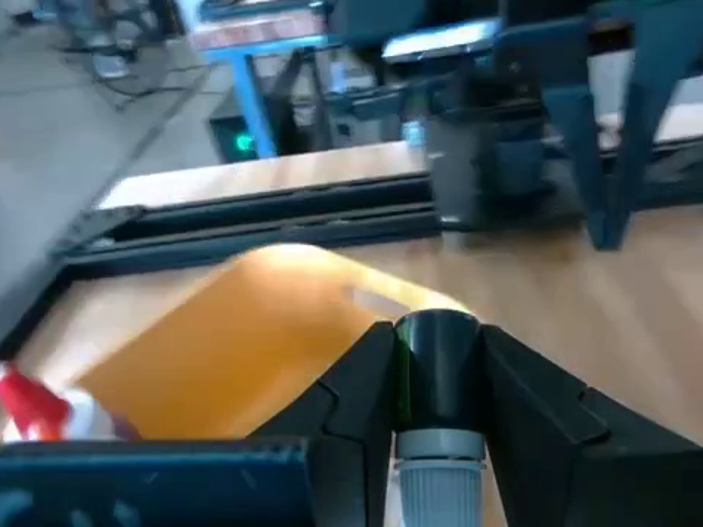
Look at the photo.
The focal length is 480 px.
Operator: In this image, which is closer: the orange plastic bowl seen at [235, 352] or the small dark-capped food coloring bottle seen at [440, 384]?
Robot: I'd say the small dark-capped food coloring bottle.
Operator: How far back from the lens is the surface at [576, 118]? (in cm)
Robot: Around 15.2 cm.
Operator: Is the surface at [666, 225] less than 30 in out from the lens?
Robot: yes
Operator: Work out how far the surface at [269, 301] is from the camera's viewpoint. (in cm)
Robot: Roughly 25.4 cm from the viewpoint.
